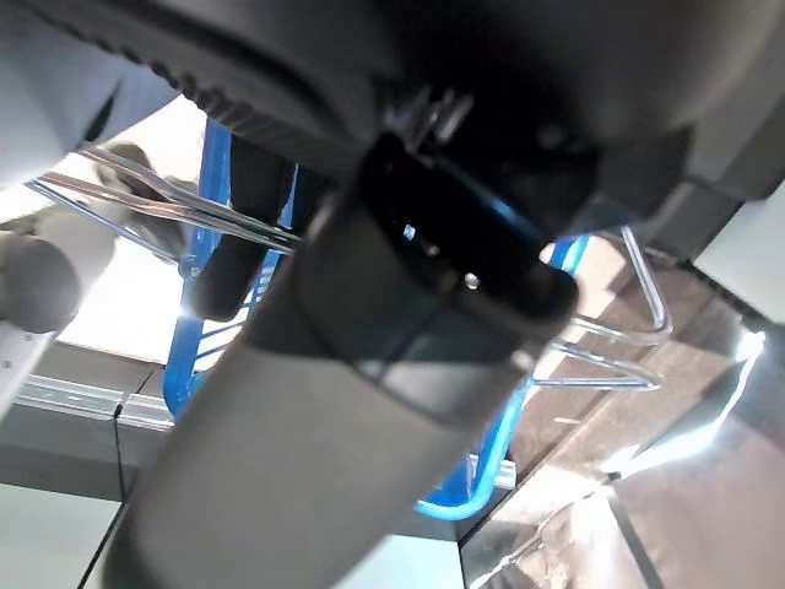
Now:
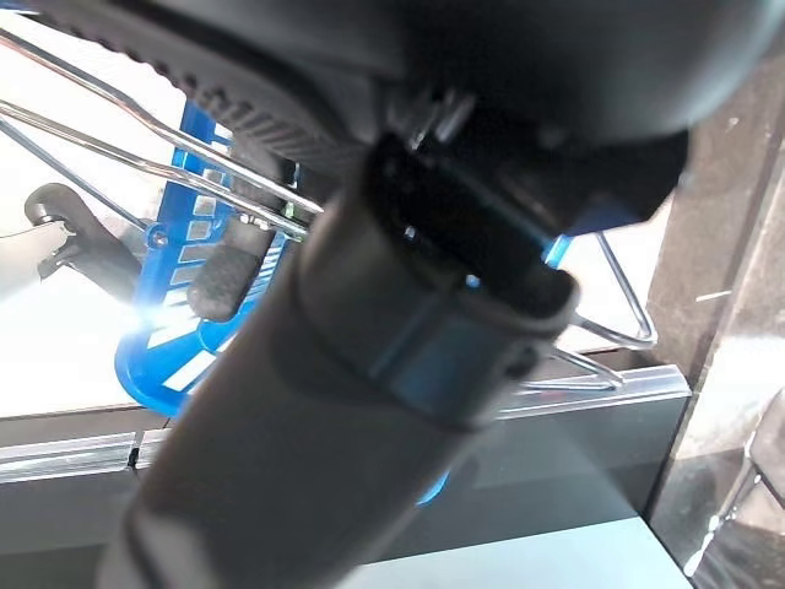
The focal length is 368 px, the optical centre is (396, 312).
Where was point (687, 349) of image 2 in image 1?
[527, 457]
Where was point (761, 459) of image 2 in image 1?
[544, 538]
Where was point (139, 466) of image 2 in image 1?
[120, 421]
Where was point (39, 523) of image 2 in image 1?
[29, 432]
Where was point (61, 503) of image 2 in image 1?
[52, 426]
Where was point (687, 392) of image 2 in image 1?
[512, 485]
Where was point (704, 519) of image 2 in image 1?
[498, 557]
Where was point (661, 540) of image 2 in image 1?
[462, 562]
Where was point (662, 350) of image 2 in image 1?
[516, 447]
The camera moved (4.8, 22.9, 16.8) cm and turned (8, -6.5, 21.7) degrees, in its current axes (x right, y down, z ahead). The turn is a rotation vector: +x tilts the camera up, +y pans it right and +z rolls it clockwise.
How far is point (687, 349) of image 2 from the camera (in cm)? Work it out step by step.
In image 1: (527, 457)
Lens distortion: small
Corrected for the turn = (527, 457) rotated by (-8, 6.5, -21.7) degrees = (646, 453)
Parallax in y = 453 − 349 = 104 px
Pixels from centre = 453 − 312 = 141 px
Depth = (focal length × move down − pixels from centre × move ahead) / parallax = (368 × 22.9 − 141 × 16.8) / 104 = (8427.2 − 2368.8) / 104 = 6058.4 / 104 = 58.3 cm
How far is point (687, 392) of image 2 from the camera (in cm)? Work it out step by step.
In image 1: (512, 485)
Lens distortion: small
Corrected for the turn = (512, 485) rotated by (-8, 6.5, -21.7) degrees = (644, 490)
Parallax in y = 490 − 392 = 98 px
Pixels from centre = 490 − 312 = 178 px
Depth = (focal length × move down − pixels from centre × move ahead) / parallax = (368 × 22.9 − 178 × 16.8) / 98 = (8427.2 − 2990.4) / 98 = 5436.8 / 98 = 55.5 cm
